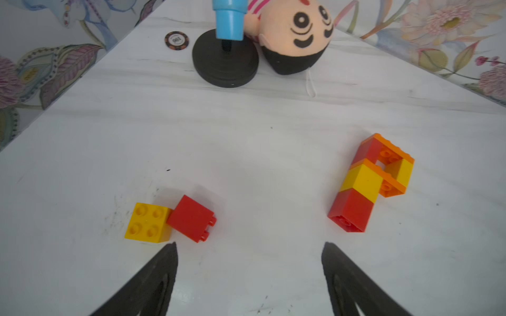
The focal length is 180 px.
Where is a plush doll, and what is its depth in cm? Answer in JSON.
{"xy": [290, 26], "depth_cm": 24.0}
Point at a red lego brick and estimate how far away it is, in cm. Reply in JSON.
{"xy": [190, 218], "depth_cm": 18.5}
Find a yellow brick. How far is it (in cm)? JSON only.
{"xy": [148, 227], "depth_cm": 17.1}
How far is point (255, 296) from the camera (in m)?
0.196
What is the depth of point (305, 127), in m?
0.283
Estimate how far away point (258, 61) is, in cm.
30.5
